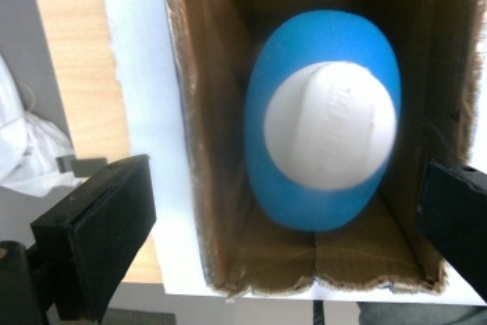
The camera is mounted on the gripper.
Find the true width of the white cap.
Approximately 32mm
